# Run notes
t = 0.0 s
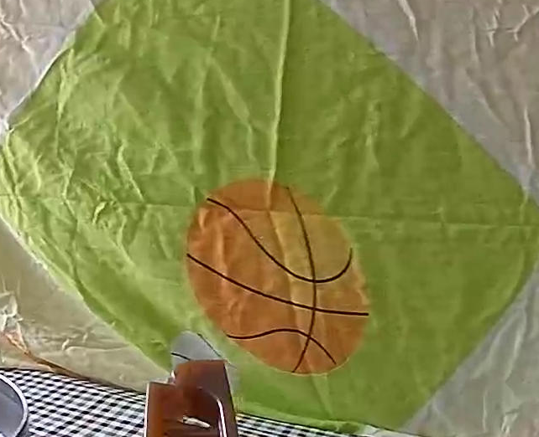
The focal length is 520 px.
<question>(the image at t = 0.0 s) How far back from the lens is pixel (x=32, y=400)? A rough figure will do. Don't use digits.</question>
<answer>Forty-two centimetres</answer>
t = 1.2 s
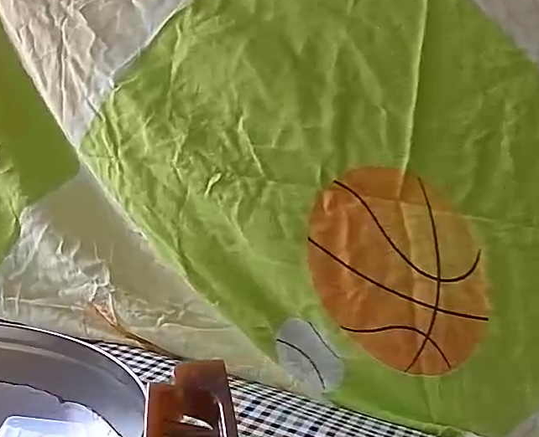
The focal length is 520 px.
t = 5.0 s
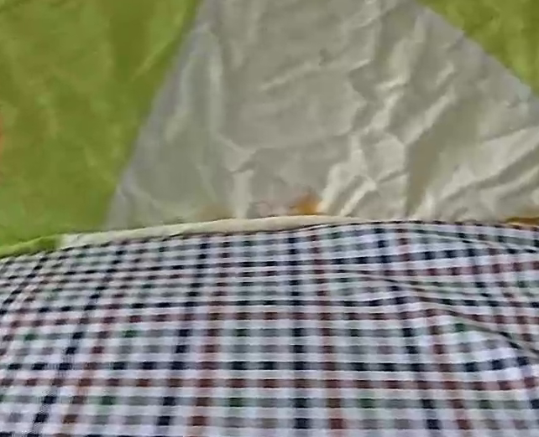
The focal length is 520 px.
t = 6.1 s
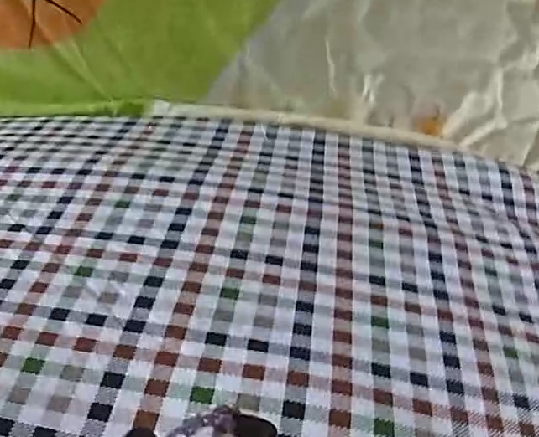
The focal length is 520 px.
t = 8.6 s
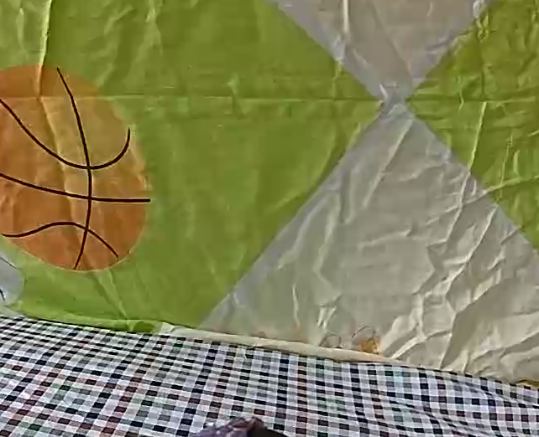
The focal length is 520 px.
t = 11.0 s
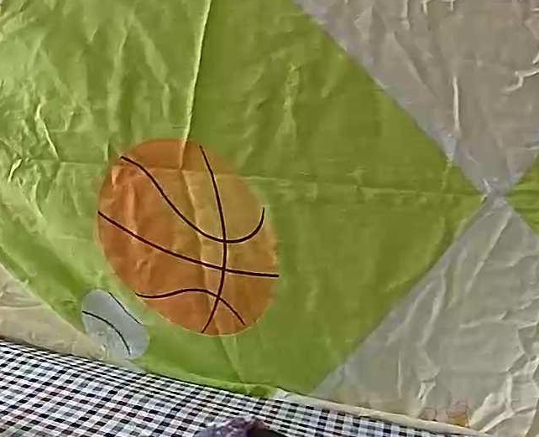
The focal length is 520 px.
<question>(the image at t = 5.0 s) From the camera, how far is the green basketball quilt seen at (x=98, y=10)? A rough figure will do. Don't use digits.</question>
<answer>Twenty-seven centimetres</answer>
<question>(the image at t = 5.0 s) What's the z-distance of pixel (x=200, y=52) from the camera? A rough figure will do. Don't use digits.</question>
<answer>Twenty-nine centimetres</answer>
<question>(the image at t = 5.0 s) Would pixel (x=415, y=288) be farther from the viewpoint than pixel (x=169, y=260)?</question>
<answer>No</answer>
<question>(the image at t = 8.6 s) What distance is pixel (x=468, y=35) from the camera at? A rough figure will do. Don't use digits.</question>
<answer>Thirty-six centimetres</answer>
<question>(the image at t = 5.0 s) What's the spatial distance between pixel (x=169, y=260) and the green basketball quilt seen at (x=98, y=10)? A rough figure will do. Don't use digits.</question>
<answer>Sixteen centimetres</answer>
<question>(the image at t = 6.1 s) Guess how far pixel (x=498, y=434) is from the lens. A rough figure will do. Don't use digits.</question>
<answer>Fifteen centimetres</answer>
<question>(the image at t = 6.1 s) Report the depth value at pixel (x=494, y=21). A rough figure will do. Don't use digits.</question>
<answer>Twenty-six centimetres</answer>
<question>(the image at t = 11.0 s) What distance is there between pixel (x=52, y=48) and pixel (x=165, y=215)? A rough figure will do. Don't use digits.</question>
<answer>Eighteen centimetres</answer>
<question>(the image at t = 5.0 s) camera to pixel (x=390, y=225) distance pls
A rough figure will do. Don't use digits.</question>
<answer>Thirty-three centimetres</answer>
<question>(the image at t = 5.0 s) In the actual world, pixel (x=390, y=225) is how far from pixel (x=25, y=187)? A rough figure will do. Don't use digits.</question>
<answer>Twenty-four centimetres</answer>
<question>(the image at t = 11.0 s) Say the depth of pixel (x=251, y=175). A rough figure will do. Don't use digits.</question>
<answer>Forty centimetres</answer>
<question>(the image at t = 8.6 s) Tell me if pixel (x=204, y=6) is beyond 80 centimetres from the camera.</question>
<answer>No</answer>
